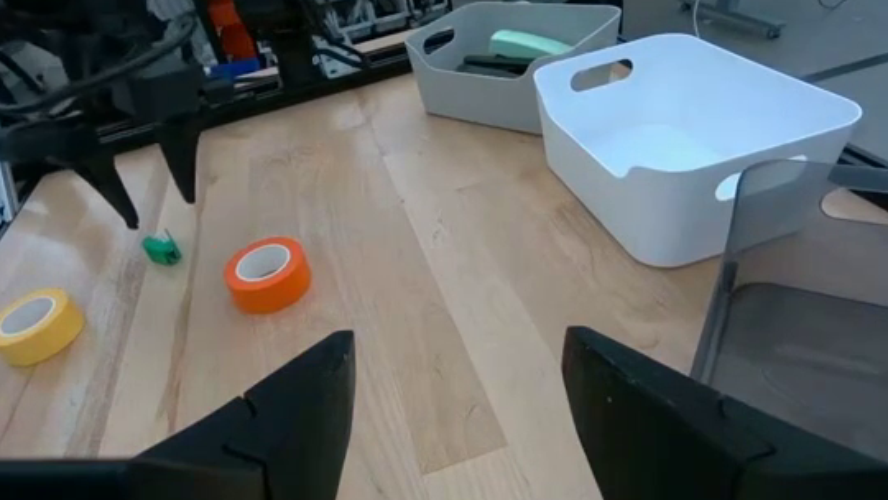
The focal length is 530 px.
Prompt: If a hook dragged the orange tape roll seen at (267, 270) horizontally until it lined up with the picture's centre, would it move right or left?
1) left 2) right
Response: 2

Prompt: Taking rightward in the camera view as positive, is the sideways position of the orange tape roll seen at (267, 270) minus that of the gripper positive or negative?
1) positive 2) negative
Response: 2

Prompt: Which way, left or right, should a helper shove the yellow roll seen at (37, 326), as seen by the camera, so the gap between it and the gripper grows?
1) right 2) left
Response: 2

